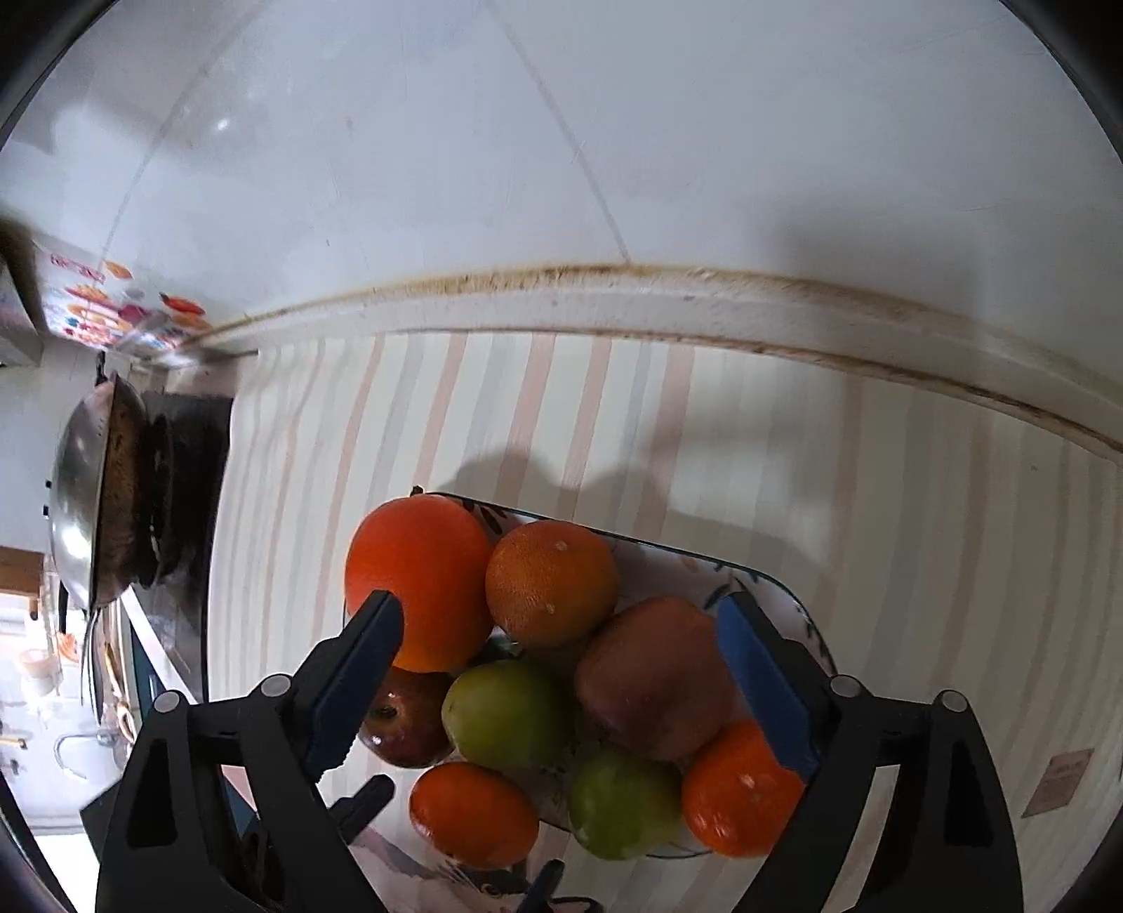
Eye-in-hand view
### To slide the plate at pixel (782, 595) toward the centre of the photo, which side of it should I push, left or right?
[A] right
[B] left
A

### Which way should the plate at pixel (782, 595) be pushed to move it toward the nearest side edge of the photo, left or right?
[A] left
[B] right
B

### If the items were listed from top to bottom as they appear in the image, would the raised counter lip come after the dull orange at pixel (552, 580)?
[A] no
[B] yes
A

